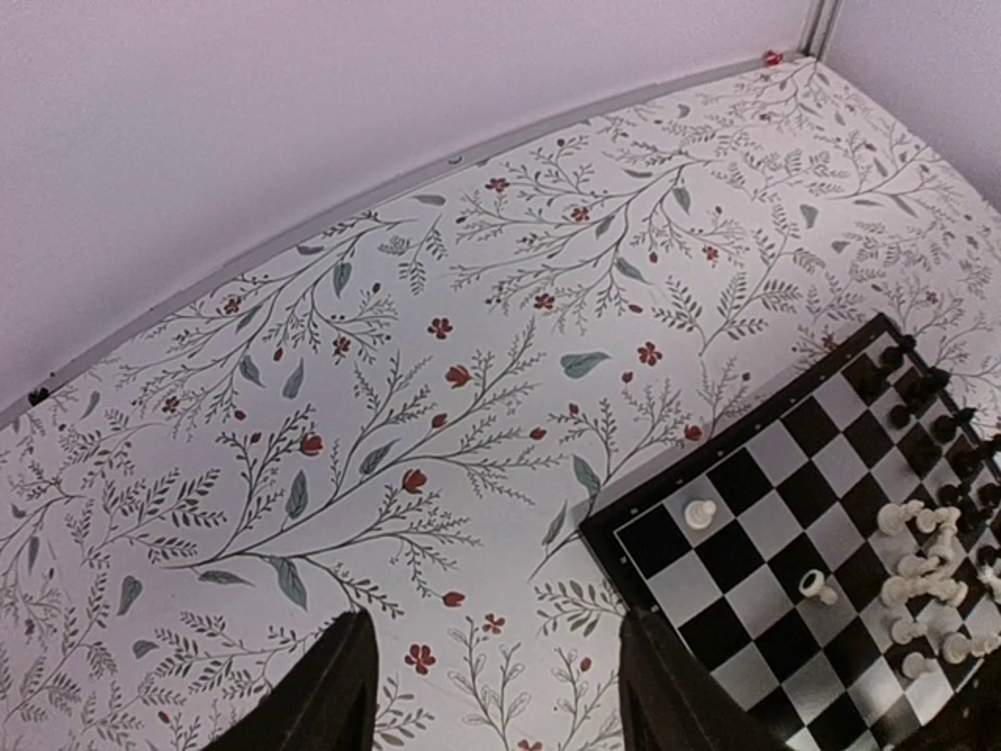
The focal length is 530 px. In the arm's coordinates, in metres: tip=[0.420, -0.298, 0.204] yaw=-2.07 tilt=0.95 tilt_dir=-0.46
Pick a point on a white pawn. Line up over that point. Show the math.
White pawn: at (904, 629)
Spot straight below the gripper: (517, 639)
Offset right in the picture: about 0.226 m
Offset up in the picture: about -0.025 m
Picture right, in the arm's axes = (cos(yaw), sin(yaw)) = (cos(-2.07), sin(-2.07)) = (-0.479, -0.878)
Picture up, in the arm's axes = (-sin(yaw), cos(yaw)) = (0.878, -0.479)
Move = offset right * picture right + offset up * picture up = 0.226 * (-0.479, -0.878) + (-0.025) * (0.878, -0.479) = (-0.130, -0.186) m
Goal = tip + move = (0.420, -0.298) + (-0.130, -0.186) = (0.290, -0.484) m
Length of the move = sqrt((-0.130)^2 + (-0.186)^2) = 0.227 m
Lined up to begin with (within 0.02 m)? 0.227 >= 0.02, so no
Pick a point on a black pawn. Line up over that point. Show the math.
Black pawn: at (943, 429)
Spot straight below the gripper: (517, 639)
Offset right in the picture: about 0.297 m
Offset up in the picture: about 0.097 m
Picture right, in the arm's axes = (cos(yaw), sin(yaw)) = (cos(-2.07), sin(-2.07)) = (-0.479, -0.878)
Picture up, in the arm's axes = (-sin(yaw), cos(yaw)) = (0.878, -0.479)
Move = offset right * picture right + offset up * picture up = 0.297 * (-0.479, -0.878) + 0.097 * (0.878, -0.479) = (-0.057, -0.307) m
Goal = tip + move = (0.420, -0.298) + (-0.057, -0.307) = (0.363, -0.605) m
Length of the move = sqrt((-0.057)^2 + (-0.307)^2) = 0.312 m
Lined up to begin with (within 0.02 m)? 0.312 >= 0.02, so no
